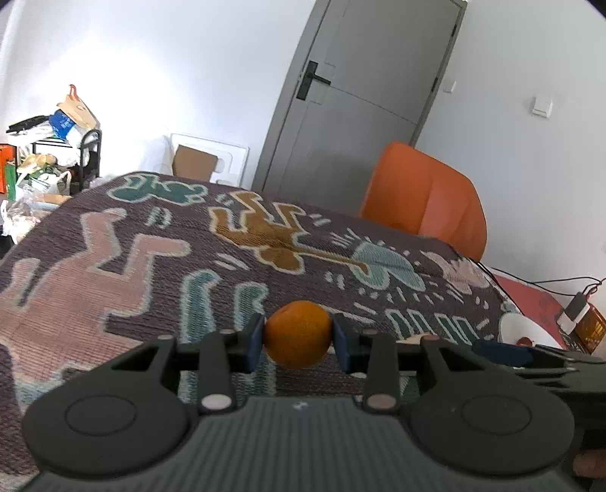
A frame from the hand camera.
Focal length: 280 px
Query: What's the camera's distance to point 395,74?
[a] 1.34 m
[b] 2.83 m
Result: a
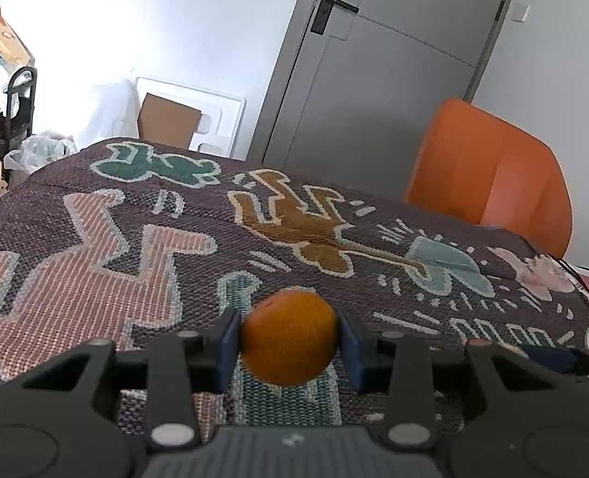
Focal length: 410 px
Query: What's the camera's distance to point 134,82?
[a] 1.43 m
[b] 0.45 m
[c] 0.81 m
Result: a
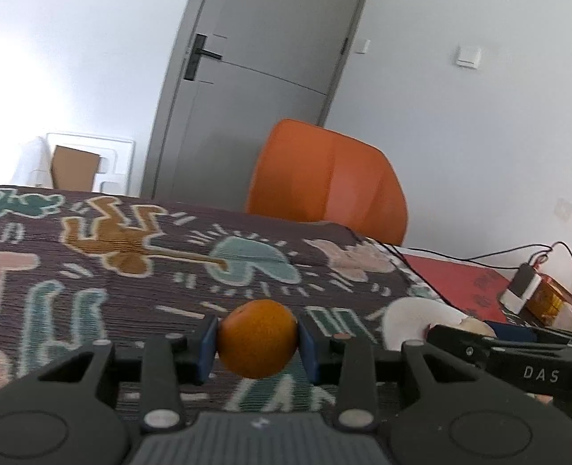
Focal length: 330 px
Query: What's the camera's distance to point 112,182?
[a] 4.77 m
[b] 2.64 m
[c] 1.46 m
[d] 8.61 m
Result: c
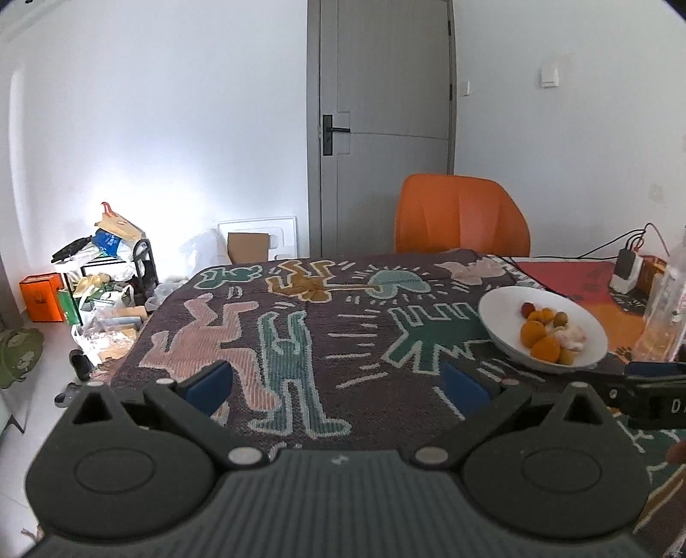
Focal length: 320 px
Query: What's the camera's distance to point 136,81?
[a] 1.28 m
[b] 2.64 m
Result: a
